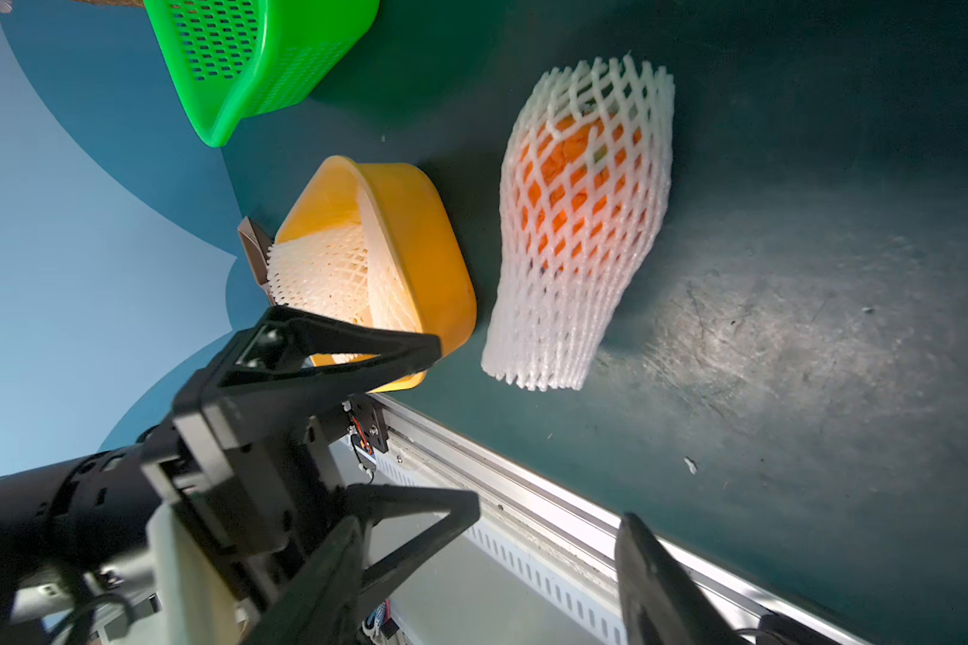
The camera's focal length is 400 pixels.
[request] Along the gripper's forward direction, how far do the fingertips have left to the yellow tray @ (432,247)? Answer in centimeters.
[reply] 21.3 cm
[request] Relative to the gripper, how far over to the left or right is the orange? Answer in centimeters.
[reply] right 3.6 cm
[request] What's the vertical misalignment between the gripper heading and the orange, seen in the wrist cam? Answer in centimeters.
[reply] up 7.1 cm
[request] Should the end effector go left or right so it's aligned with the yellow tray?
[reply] left
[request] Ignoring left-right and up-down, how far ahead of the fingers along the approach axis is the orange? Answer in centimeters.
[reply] 10.4 cm
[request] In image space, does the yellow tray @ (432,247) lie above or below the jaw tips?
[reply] above
